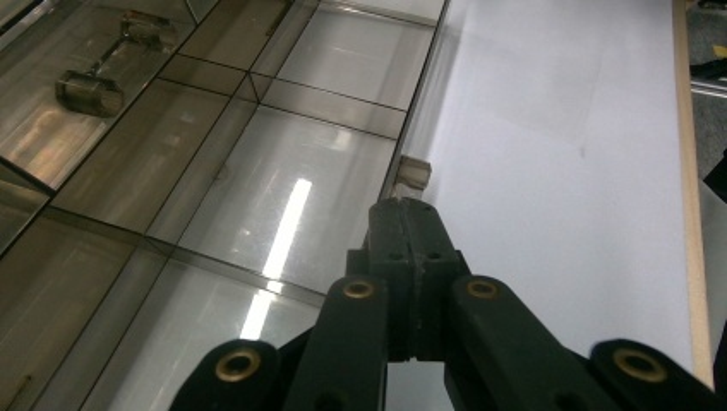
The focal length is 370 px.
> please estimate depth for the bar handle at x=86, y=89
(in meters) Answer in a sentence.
The bar handle at x=86, y=89 has a depth from the camera of 0.091 m.
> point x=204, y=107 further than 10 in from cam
no
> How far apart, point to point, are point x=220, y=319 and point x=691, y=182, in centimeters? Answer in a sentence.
The estimated distance from point x=691, y=182 to point x=220, y=319 is 19.7 cm.
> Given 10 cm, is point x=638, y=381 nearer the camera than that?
yes
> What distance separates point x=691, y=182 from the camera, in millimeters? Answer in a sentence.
Point x=691, y=182 lies at roughly 158 mm from the camera.
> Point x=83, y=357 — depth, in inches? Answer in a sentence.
Point x=83, y=357 has a depth from the camera of 4.5 in.
